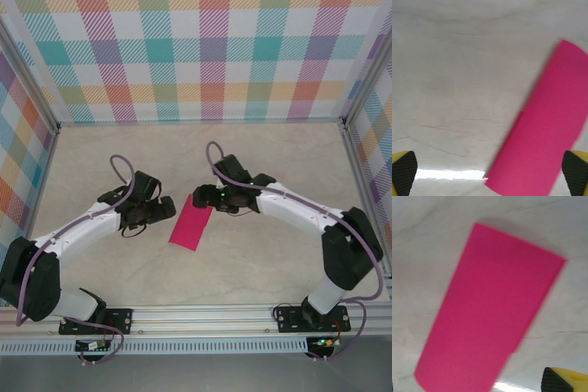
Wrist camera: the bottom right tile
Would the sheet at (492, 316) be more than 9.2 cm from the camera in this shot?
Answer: Yep.
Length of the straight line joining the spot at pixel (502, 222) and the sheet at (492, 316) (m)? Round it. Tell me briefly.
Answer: The spot at pixel (502, 222) and the sheet at (492, 316) sit about 0.09 m from each other.
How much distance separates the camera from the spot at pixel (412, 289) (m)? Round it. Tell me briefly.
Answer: In this image, the depth of the spot at pixel (412, 289) is roughly 0.25 m.
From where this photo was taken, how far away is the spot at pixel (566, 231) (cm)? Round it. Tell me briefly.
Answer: The spot at pixel (566, 231) lies at roughly 18 cm from the camera.
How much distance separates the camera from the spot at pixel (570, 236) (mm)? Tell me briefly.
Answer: The range from the camera to the spot at pixel (570, 236) is 181 mm.
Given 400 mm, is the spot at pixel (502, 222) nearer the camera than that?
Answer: Yep.
